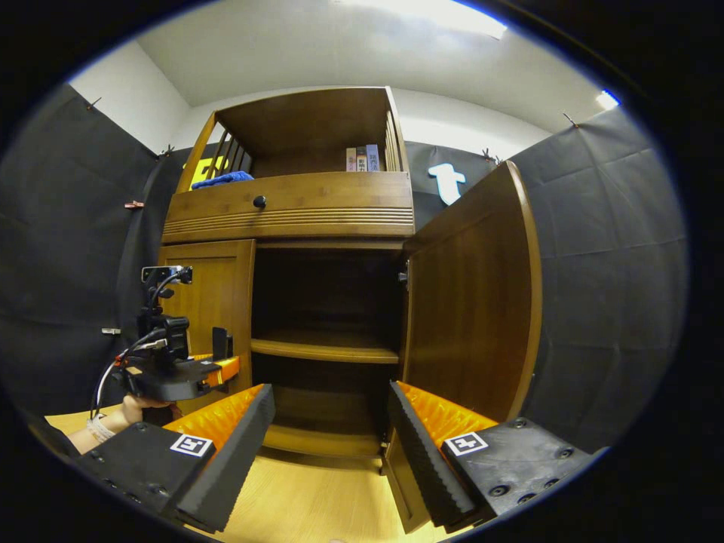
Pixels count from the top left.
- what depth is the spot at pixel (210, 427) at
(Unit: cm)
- About 7.2 cm.
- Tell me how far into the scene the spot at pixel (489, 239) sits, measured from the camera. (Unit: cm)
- About 16.5 cm.
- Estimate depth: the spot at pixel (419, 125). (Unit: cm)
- About 129.2 cm.
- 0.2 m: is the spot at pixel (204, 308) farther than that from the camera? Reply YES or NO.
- YES.
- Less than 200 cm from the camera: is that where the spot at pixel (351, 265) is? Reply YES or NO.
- YES.
